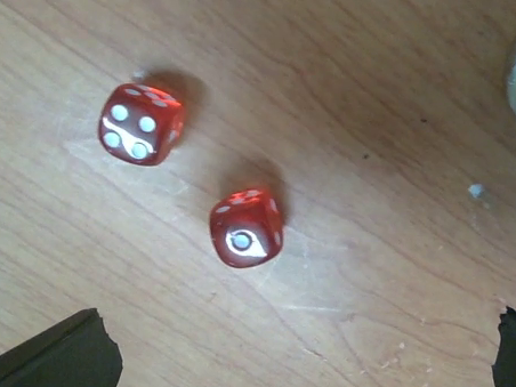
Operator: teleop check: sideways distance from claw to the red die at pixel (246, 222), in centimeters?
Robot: 1.5 centimeters to the left.
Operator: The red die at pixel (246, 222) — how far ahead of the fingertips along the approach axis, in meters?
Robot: 0.024 meters.
